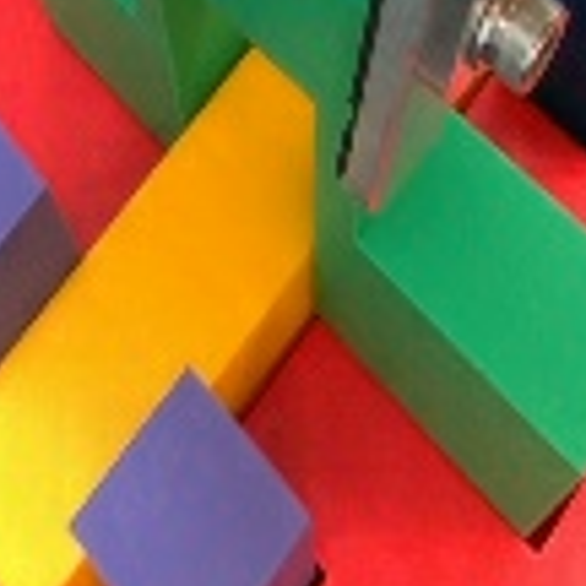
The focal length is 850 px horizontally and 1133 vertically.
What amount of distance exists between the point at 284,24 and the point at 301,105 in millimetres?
51

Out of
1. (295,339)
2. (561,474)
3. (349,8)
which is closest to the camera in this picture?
(349,8)

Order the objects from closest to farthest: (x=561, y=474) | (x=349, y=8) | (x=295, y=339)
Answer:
(x=349, y=8), (x=561, y=474), (x=295, y=339)

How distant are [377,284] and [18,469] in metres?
0.079

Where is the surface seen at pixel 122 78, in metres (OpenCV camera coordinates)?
(-0.046, -0.043, 0.224)

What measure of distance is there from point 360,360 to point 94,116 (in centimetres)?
8.8

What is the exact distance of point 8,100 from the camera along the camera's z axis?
0.755ft

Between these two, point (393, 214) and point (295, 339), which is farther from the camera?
point (295, 339)

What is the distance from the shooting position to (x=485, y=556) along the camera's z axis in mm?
197

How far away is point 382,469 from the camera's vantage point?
202 mm

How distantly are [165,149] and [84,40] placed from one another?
0.112 feet

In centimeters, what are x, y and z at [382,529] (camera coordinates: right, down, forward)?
(1.9, 3.9, 19.8)

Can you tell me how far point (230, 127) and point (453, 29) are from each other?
3.34 inches

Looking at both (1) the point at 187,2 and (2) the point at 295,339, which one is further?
(2) the point at 295,339

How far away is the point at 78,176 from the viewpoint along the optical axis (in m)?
0.223

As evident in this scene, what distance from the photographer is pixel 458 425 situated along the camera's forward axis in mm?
191

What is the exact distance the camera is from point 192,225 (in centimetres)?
18.7

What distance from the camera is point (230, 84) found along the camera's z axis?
0.197m

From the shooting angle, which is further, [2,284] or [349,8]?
[2,284]

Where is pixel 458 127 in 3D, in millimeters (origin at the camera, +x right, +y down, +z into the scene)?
(34, -27, 183)

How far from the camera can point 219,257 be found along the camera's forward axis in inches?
7.29

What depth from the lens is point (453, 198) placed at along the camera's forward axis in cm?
17.9
